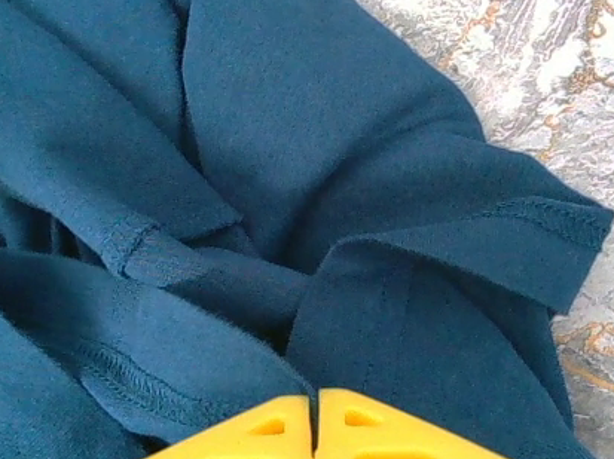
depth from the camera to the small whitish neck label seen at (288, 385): can't see any small whitish neck label
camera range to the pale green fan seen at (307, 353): not in frame
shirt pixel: (304, 113)
